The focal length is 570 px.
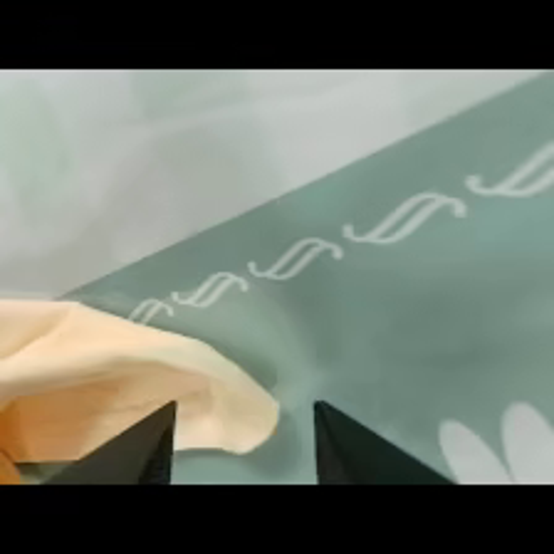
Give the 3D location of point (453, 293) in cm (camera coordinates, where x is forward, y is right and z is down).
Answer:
(15.7, 5.9, -0.4)

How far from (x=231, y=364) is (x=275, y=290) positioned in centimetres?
3.5

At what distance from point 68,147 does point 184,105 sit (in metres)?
0.056

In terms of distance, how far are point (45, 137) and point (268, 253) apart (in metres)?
0.106

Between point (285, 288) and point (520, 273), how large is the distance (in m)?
0.068

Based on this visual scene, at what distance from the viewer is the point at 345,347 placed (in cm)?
17.7

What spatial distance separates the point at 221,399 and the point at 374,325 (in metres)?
0.066

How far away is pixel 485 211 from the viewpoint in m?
0.149

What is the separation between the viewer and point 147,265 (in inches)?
8.26

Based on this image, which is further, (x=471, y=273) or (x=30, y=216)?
(x=30, y=216)

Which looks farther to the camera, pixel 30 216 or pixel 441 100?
pixel 30 216

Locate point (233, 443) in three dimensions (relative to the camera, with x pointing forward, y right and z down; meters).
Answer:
(0.210, -0.003, 0.050)

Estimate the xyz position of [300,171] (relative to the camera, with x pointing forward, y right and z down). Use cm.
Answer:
(17.2, 1.8, -4.1)

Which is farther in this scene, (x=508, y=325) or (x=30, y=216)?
(x=30, y=216)

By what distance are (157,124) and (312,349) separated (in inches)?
3.68

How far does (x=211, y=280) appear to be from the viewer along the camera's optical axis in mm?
196

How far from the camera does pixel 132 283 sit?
21.6 cm

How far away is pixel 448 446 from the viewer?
0.169 metres

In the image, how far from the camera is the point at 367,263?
0.168 meters

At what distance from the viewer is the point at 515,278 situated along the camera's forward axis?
5.84 inches

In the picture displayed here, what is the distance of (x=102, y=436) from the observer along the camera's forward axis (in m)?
0.245
